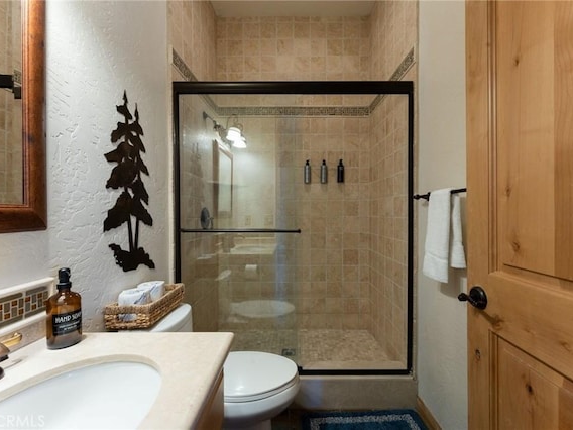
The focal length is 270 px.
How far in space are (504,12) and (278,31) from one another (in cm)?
230

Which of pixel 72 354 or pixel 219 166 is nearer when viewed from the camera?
pixel 72 354

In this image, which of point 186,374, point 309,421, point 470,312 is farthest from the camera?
point 309,421

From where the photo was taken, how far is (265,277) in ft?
7.08

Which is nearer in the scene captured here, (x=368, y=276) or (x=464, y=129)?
(x=464, y=129)

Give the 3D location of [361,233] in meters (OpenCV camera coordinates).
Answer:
(0.71, 0.18, 2.51)

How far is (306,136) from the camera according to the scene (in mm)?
2456

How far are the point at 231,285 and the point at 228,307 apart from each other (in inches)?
6.7

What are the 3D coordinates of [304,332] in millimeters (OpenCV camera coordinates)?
(163, 1056, 2416)

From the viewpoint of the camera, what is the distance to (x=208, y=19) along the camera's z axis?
232 cm

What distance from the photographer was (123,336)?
2.58 feet

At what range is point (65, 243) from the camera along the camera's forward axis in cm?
89

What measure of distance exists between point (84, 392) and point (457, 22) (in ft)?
6.06

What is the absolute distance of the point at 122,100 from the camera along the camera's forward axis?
117 cm

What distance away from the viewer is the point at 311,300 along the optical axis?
2.48m

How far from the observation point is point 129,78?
123 centimetres

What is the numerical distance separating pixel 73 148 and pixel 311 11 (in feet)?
7.98

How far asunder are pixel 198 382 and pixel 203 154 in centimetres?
169

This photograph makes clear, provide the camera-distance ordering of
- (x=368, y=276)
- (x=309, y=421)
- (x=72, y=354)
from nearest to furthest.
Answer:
(x=72, y=354)
(x=309, y=421)
(x=368, y=276)

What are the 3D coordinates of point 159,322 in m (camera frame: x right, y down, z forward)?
(-0.52, 0.44, 1.12)

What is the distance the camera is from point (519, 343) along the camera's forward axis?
26.7 inches

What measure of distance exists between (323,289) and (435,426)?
1273mm

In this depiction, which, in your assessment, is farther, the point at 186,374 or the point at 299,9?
the point at 299,9
